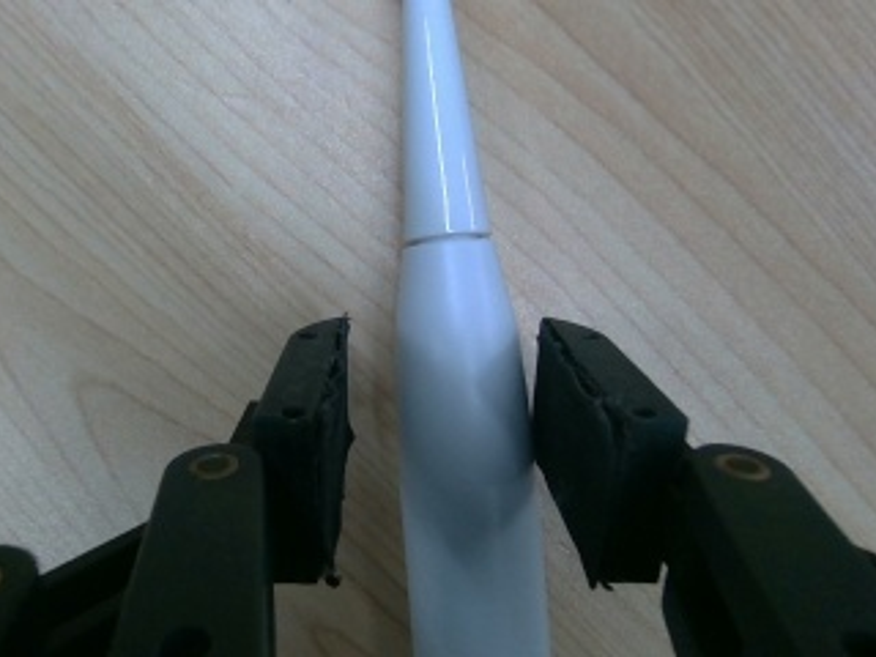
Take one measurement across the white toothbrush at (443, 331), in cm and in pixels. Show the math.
True size: about 1.8 cm
Endpoints: (398, 335), (515, 325)
Size in pixels = sqrt((515 - 398)^2 + (335 - 325)^2) = 117 px
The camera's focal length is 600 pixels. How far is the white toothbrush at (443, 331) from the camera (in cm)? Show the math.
Depth = focal length * true size / size in pixels = 600 * 1.8 / 117 = 9.2 cm
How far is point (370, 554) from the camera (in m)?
0.120
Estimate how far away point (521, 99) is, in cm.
11.9
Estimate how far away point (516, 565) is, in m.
0.087
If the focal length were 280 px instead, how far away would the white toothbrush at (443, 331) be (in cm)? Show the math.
Depth = focal length * true size / size in pixels = 280 * 1.8 / 117 = 4.3 cm
